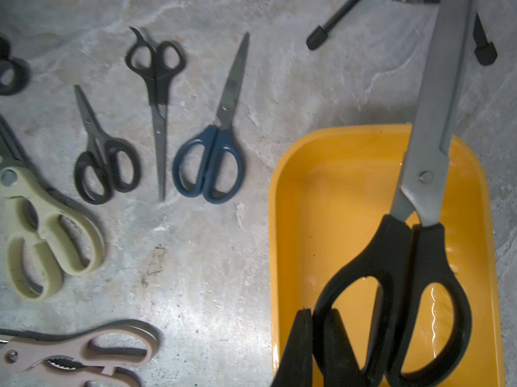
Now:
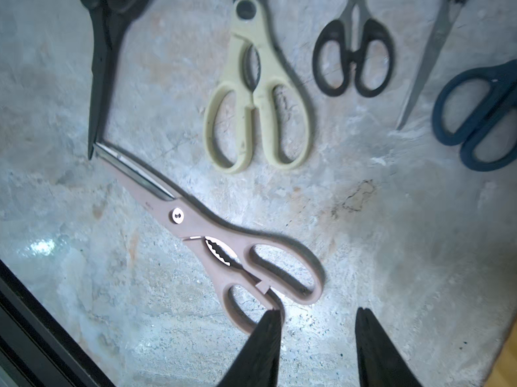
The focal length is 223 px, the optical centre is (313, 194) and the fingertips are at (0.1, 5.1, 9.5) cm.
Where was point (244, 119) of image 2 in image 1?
[37, 254]
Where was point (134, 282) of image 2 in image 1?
out of view
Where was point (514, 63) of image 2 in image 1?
[211, 125]
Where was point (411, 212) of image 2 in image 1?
[197, 251]
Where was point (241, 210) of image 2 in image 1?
[71, 320]
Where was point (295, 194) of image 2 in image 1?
[108, 284]
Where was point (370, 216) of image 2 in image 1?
[170, 270]
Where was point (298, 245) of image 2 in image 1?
[127, 321]
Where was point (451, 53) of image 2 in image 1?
[176, 135]
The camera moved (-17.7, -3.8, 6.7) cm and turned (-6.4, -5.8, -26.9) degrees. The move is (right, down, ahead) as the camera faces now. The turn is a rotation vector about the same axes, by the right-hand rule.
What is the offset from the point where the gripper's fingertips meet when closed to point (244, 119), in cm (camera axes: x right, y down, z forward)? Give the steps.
In image 1: (37, 254)
Lens distortion: small
Corrected for the turn = (37, 254) rotated by (6.4, 5.8, 26.9) degrees = (94, 112)
Parallax in x = 94 - 244 = -150 px
Pixels from centre = 94 - 313 = -219 px
Depth = (focal length * move right - pixels from centre * move ahead) / parallax = (223 * (-17.7) - (-219) * 6.7) / (-150) = (-3947.1 - (-1467.3)) / (-150) = -2479.8 / (-150) = 16.5 cm
Right of the camera ≈ -5.2 cm
Down from the camera ≈ -5.3 cm
Offset = (right, down, depth) - fingertips = (-5.2, -5.3, 16.5) - (0.1, 5.1, 9.5) = (-5.3, -10.4, 7.0) cm
Between the fingers? no
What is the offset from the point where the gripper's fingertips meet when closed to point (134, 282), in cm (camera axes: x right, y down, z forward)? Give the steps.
In image 1: out of view, so can't triangulate
Depth ≈ 18.9 cm
Right of the camera ≈ -15.3 cm
Down from the camera ≈ 7.0 cm
Offset = (right, down, depth) - fingertips = (-15.3, 7.0, 18.9) - (0.1, 5.1, 9.5) = (-15.4, 1.9, 9.4) cm
Between the fingers? no
